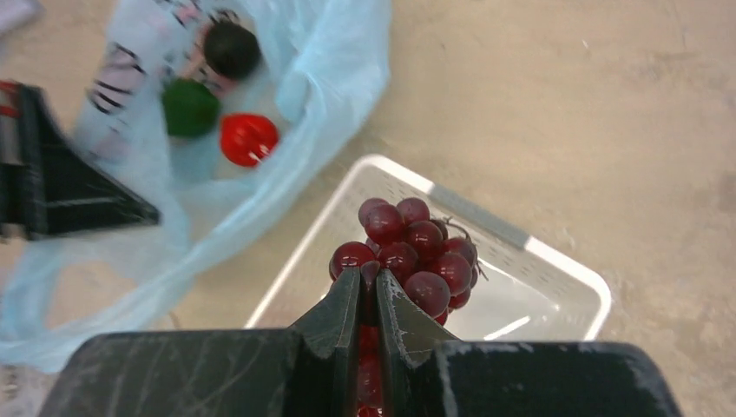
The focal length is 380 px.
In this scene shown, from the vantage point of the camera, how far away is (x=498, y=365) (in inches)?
1.23

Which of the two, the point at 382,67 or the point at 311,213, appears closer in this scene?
the point at 382,67

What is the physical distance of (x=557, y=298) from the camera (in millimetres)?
315

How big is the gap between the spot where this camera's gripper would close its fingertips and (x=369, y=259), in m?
0.008

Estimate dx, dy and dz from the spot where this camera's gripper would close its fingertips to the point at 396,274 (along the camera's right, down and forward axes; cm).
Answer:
(1.0, -0.2, 0.1)

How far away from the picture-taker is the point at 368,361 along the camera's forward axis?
0.110m

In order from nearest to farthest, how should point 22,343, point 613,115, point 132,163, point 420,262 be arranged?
point 420,262, point 22,343, point 132,163, point 613,115

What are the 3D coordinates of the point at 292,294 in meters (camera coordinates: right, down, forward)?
(-0.070, 0.067, 0.317)

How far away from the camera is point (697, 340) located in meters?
0.299

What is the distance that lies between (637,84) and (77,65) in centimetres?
71.0

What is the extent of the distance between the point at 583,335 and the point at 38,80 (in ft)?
2.453

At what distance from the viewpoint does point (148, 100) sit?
0.298m

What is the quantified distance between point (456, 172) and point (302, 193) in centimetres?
16.3

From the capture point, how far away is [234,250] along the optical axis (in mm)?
308

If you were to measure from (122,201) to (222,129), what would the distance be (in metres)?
0.138

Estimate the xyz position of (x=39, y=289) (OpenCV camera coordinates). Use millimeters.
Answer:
(-237, 53, 262)

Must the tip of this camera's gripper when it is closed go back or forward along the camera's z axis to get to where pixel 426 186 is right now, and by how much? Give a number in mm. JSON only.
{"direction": "forward", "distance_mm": 144}

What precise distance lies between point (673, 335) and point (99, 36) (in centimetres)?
77.5

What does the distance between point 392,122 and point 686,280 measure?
0.990 ft

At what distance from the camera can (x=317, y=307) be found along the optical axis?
0.098 meters

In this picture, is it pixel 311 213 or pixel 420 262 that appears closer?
pixel 420 262

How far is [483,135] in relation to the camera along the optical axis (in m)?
0.382

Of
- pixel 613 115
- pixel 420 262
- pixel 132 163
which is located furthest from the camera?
pixel 613 115

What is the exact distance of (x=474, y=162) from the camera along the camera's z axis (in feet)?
1.235

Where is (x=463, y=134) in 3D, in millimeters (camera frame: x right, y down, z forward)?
(91, -82, 387)

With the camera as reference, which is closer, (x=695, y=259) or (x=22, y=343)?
(x=22, y=343)

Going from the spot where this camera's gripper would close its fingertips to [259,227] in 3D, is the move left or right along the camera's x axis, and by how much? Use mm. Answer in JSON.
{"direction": "left", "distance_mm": 91}
